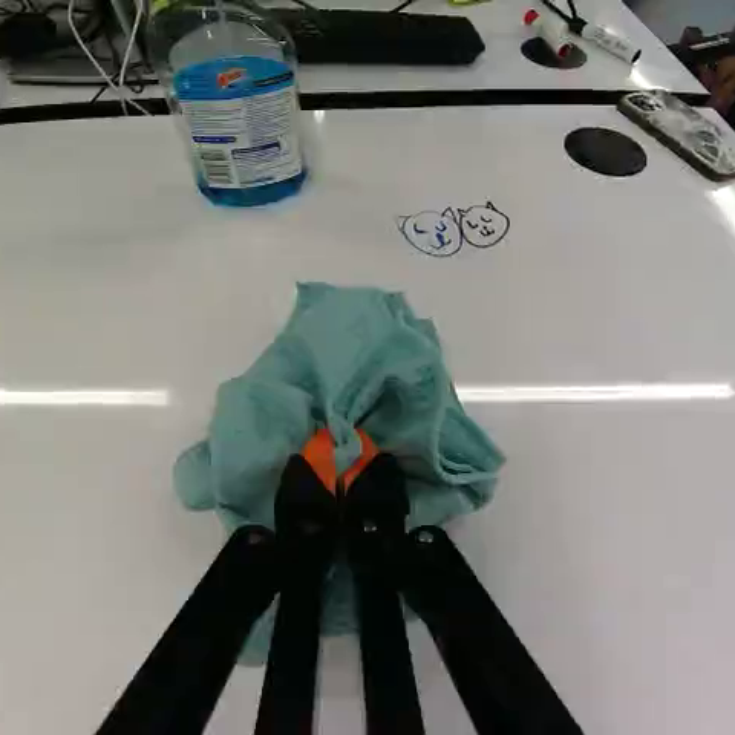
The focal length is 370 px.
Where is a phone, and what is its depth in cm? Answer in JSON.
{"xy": [715, 152], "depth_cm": 39.2}
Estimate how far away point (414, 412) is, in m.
0.157
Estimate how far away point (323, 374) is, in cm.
15.6
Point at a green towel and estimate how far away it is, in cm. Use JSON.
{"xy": [351, 360], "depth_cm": 15.8}
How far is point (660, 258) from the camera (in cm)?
33.5
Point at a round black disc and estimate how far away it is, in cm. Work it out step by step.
Position in the image: (607, 152)
Edges: (566, 141), (644, 161)
Size in pixels = sqrt((644 - 566)**2 + (161 - 141)**2) = 81 px
Real size ~ 8.7 cm
Distance = focal length * real size / size in pixels = 370 * 8.7 / 81 = 39.7 cm
